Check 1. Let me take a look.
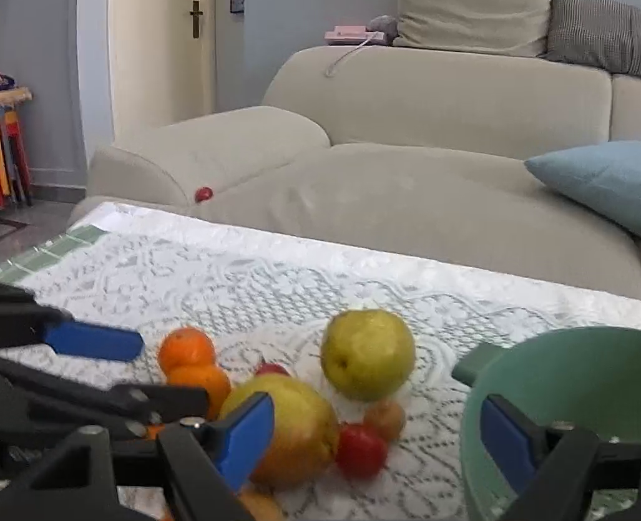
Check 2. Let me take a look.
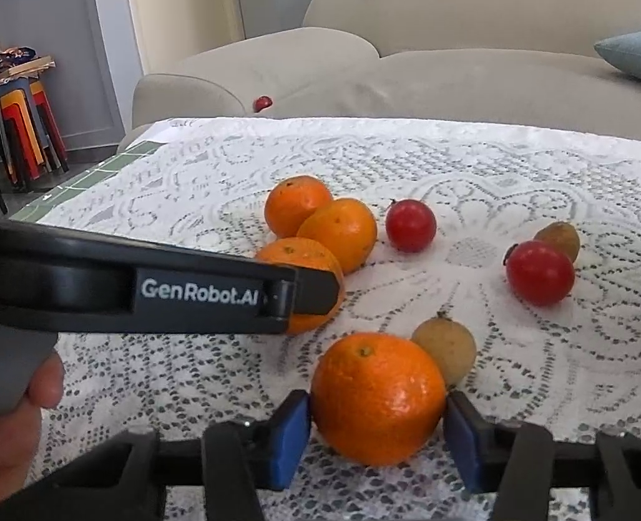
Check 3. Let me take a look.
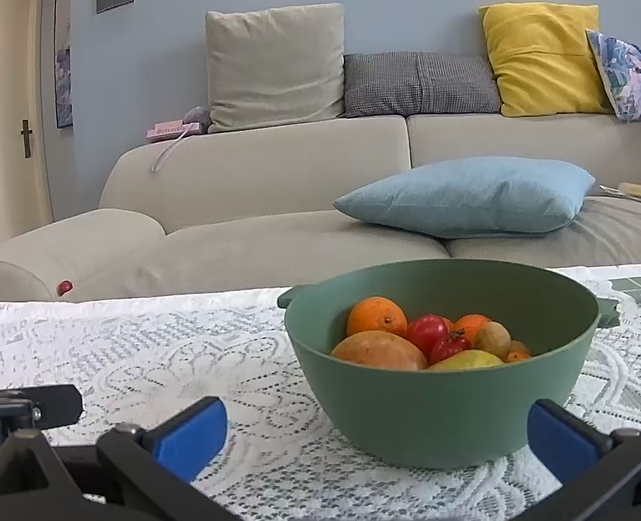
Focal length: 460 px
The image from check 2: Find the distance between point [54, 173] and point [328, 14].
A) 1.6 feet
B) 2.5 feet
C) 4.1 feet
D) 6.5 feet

D) 6.5 feet

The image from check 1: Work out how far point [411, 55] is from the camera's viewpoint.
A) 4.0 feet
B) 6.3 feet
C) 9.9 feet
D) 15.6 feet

A) 4.0 feet

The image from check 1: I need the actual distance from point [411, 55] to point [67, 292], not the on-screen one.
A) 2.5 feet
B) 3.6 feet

B) 3.6 feet

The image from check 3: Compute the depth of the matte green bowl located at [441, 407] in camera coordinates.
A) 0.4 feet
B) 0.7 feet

B) 0.7 feet

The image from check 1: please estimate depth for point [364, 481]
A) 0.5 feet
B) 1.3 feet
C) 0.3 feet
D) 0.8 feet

D) 0.8 feet

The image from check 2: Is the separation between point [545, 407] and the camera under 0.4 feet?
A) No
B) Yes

A) No

